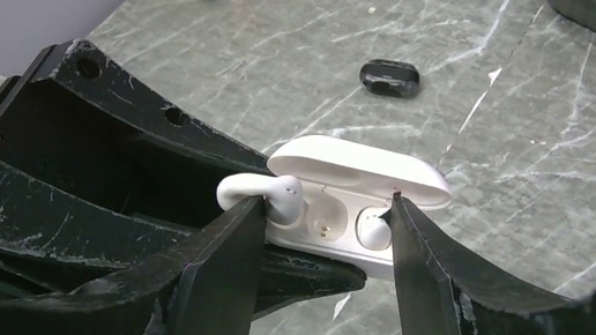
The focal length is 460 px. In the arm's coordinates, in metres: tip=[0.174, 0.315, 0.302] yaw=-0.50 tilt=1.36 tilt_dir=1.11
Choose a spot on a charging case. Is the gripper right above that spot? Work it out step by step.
Charging case: at (348, 177)
Where the gripper would land: (329, 213)
Offset right in the picture ~ 0.007 m
Offset up in the picture ~ 0.010 m
Picture right, in the arm's axes = (cos(yaw), sin(yaw)) = (cos(-0.50), sin(-0.50)) = (0.878, -0.479)
Picture up, in the arm's axes = (-sin(yaw), cos(yaw)) = (0.479, 0.878)
Move = offset right * picture right + offset up * picture up = 0.007 * (0.878, -0.479) + 0.010 * (0.479, 0.878) = (0.011, 0.005) m
New position = tip + move = (0.174, 0.315) + (0.011, 0.005) = (0.185, 0.320) m
Length of the move = sqrt(0.011**2 + 0.005**2) = 0.012 m
Lined up (within 0.02 m)? 0.012 < 0.02, so yes
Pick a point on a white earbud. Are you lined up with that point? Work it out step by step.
White earbud: at (373, 231)
Where the gripper would land: (329, 213)
Offset right in the picture ~ 0.015 m
Offset up in the picture ~ -0.006 m
Picture right, in the arm's axes = (cos(yaw), sin(yaw)) = (cos(-0.50), sin(-0.50)) = (0.878, -0.479)
Picture up, in the arm's axes = (-sin(yaw), cos(yaw)) = (0.479, 0.878)
Move = offset right * picture right + offset up * picture up = 0.015 * (0.878, -0.479) + (-0.006) * (0.479, 0.878) = (0.010, -0.012) m
New position = tip + move = (0.174, 0.315) + (0.010, -0.012) = (0.184, 0.303) m
Length of the move = sqrt(0.010**2 + (-0.012)**2) = 0.016 m
Lined up (within 0.02 m)? 0.016 < 0.02, so yes
